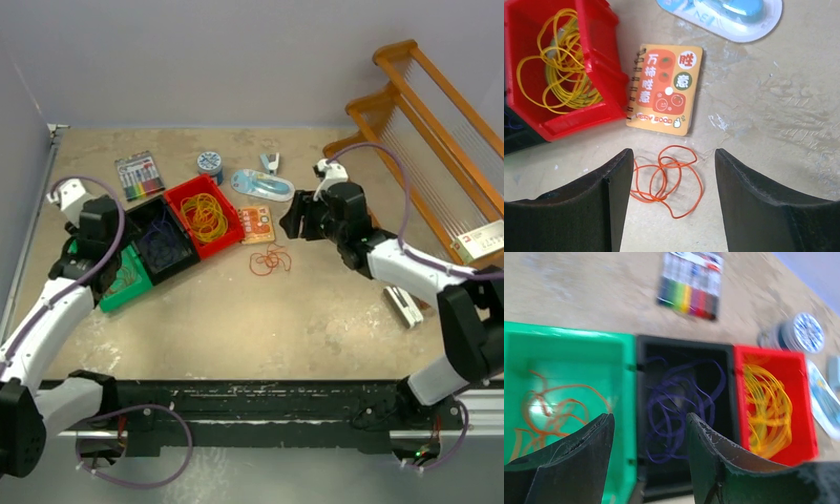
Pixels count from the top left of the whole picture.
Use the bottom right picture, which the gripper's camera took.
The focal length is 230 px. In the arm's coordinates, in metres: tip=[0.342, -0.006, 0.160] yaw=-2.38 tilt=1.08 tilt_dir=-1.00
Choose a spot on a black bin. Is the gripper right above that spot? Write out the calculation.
Black bin: at (681, 346)
Spot straight below the gripper: (626, 421)
Error right in the picture ≈ 0.056 m
Error up in the picture ≈ 0.081 m
Picture right, in the arm's axes = (cos(yaw), sin(yaw)) = (cos(-2.38), sin(-2.38)) = (-0.724, -0.690)
Picture up, in the arm's axes = (-sin(yaw), cos(yaw)) = (0.690, -0.724)
Move = error right × picture right + error up × picture up = 0.056 × (-0.724, -0.690) + 0.081 × (0.690, -0.724) = (0.015, -0.097) m
New position = tip + move = (0.342, -0.006) + (0.015, -0.097) = (0.357, -0.103) m
Distance to move = √(0.015² + (-0.097)²) = 0.098 m
Lined up (within 0.02 m)? 0.098 ≥ 0.02, so no
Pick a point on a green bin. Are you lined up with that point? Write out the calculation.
Green bin: at (561, 338)
Spot straight below the gripper: (626, 421)
Error right in the picture ≈ -0.064 m
Error up in the picture ≈ 0.073 m
Picture right, in the arm's axes = (cos(yaw), sin(yaw)) = (cos(-2.38), sin(-2.38)) = (-0.724, -0.690)
Picture up, in the arm's axes = (-sin(yaw), cos(yaw)) = (0.690, -0.724)
Move = error right × picture right + error up × picture up = -0.064 × (-0.724, -0.690) + 0.073 × (0.690, -0.724) = (0.097, -0.009) m
New position = tip + move = (0.342, -0.006) + (0.097, -0.009) = (0.439, -0.015) m
Distance to move = √(0.097² + (-0.009)²) = 0.097 m
Lined up (within 0.02 m)? 0.097 ≥ 0.02, so no
